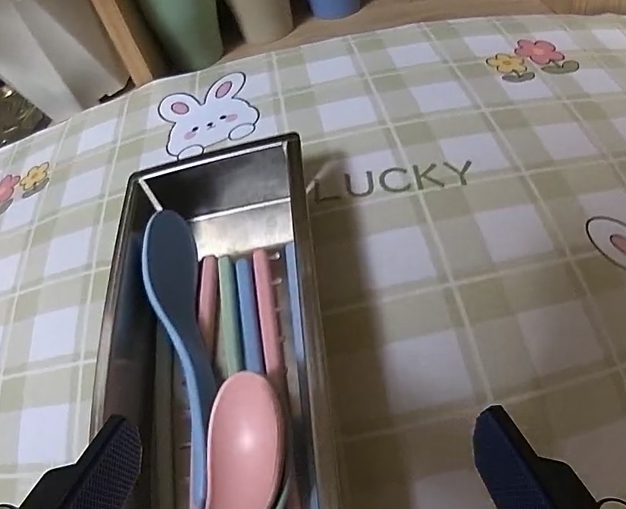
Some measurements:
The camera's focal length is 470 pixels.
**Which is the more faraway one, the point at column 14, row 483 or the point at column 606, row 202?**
the point at column 606, row 202

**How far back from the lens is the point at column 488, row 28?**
~0.351 m

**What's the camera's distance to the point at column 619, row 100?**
~0.278 m

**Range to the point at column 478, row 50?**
~0.331 m

